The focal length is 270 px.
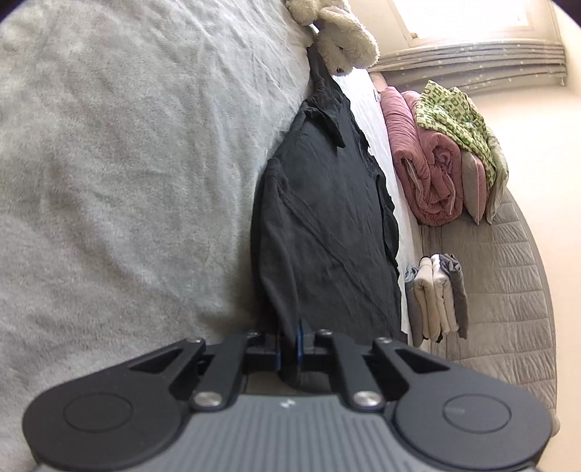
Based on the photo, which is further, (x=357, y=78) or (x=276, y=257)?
(x=357, y=78)

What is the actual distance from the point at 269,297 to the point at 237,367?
6.0cm

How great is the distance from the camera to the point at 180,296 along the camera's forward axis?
10.6cm

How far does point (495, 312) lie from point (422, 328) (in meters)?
0.58

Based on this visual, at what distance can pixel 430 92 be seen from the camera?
1.00m

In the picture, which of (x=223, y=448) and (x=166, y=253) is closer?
(x=223, y=448)

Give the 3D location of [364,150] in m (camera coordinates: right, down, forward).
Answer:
(0.152, -0.208, 0.493)

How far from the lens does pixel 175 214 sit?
110mm

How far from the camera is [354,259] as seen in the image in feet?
1.01

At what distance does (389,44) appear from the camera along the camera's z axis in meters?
1.70

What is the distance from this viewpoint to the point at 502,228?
1098 millimetres

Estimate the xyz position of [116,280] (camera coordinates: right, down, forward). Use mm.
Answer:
(-61, 9, 83)

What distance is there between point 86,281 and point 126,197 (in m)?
0.04

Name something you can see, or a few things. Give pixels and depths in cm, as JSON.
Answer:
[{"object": "cream plush toy", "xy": [341, 32], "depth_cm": 35.8}, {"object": "quilted grey mattress", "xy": [508, 290], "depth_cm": 92.0}, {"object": "grey blanket", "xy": [127, 163], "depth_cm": 9.1}, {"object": "green patterned garment", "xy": [453, 120], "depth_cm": 94.3}, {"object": "black shirt", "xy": [326, 225], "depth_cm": 25.0}]

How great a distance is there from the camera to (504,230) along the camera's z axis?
42.78 inches

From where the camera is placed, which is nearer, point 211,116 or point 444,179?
point 211,116

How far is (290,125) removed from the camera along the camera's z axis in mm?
227

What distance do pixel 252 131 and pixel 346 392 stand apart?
6.62 inches
